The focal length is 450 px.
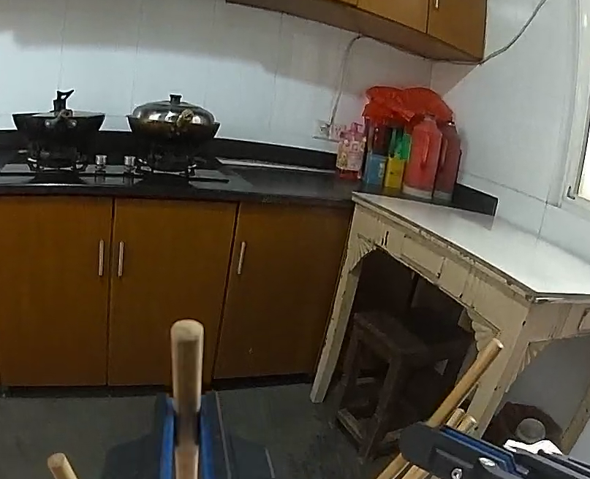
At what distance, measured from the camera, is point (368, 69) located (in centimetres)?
204.4

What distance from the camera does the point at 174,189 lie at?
49.86 inches

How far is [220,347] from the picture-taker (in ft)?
4.98

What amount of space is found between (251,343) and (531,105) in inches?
59.72

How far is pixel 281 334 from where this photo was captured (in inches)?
63.29

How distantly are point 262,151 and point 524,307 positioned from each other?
1346 millimetres

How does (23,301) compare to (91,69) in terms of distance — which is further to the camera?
(91,69)

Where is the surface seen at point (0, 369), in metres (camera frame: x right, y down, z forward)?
(-0.946, 0.412, 1.185)

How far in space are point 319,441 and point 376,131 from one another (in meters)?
1.34

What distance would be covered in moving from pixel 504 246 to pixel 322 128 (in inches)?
42.93

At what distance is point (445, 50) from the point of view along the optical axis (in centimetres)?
189.8

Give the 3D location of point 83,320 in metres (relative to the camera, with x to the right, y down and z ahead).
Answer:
(-0.651, 0.248, 1.266)

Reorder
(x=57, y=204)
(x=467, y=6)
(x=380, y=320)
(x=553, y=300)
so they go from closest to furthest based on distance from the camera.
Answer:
(x=553, y=300) < (x=57, y=204) < (x=380, y=320) < (x=467, y=6)

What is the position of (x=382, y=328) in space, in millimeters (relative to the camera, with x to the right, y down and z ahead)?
(274, 266, 1352)

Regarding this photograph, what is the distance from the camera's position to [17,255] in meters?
1.11

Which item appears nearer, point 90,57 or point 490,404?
point 490,404

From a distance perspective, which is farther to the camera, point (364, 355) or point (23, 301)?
point (364, 355)

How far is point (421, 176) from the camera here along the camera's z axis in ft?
6.18

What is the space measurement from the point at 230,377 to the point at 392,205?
2.823 ft

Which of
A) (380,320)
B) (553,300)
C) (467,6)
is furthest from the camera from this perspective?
(467,6)

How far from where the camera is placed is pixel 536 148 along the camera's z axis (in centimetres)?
165.7

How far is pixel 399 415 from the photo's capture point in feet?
4.90

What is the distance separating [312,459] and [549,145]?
58.85 inches
